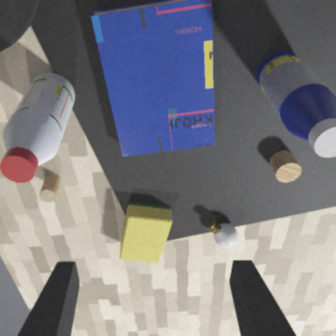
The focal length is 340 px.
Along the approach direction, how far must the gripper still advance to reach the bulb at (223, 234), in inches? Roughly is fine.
11 in
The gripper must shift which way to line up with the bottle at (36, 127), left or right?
left
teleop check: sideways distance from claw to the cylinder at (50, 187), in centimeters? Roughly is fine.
left: 13 cm
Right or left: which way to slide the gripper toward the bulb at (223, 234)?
right
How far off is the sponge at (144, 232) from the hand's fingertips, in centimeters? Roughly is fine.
39 cm
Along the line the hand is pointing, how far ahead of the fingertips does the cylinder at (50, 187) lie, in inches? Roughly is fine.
11 in
